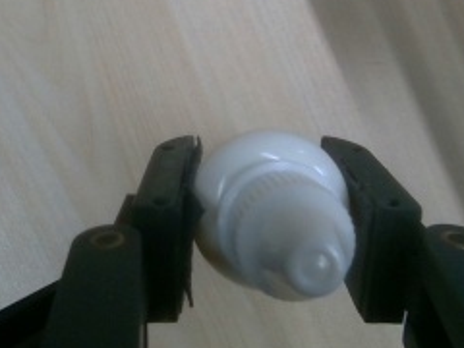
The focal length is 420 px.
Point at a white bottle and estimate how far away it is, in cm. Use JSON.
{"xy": [277, 232], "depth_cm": 6.7}
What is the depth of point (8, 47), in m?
0.149
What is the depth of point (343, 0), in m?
0.156
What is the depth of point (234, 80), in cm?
15.4
